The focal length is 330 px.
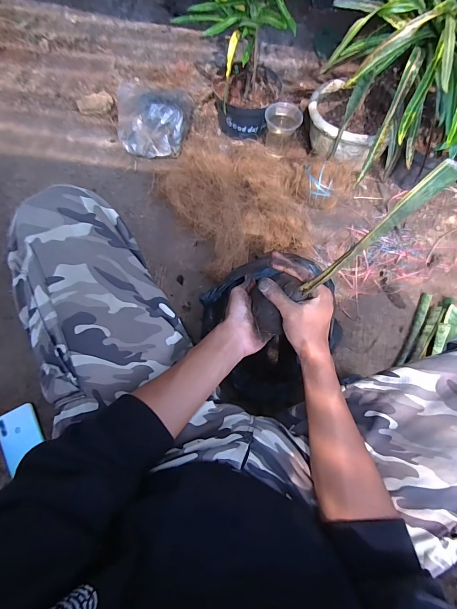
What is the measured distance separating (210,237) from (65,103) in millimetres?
616

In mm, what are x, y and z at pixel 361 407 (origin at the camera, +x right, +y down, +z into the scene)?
(170, 132, 421)

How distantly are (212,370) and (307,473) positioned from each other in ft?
0.55

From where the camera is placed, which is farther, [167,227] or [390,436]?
[167,227]

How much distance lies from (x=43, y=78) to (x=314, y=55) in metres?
0.80

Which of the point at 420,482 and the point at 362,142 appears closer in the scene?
the point at 420,482

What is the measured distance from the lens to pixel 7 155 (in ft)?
2.87

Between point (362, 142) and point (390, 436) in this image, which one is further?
point (362, 142)

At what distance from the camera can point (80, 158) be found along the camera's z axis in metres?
0.88

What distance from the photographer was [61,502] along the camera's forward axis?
27.1cm

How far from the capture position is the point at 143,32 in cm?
101.5

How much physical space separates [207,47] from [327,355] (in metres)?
1.03

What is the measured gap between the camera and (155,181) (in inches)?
33.01

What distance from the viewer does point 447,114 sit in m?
0.63

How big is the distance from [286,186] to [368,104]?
10.40 inches

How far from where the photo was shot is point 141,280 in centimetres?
43.9

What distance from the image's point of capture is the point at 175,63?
964 mm

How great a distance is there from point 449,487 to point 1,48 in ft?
4.83

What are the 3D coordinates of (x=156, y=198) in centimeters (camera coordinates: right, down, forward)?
(-17.9, -26.3, 82.0)

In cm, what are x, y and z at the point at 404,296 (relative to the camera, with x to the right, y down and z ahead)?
(41.0, -1.9, 76.9)

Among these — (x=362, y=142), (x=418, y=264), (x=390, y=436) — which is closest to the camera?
(x=390, y=436)

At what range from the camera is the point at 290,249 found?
0.74 m

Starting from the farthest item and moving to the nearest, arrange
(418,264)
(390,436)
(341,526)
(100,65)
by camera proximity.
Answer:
1. (100,65)
2. (418,264)
3. (390,436)
4. (341,526)
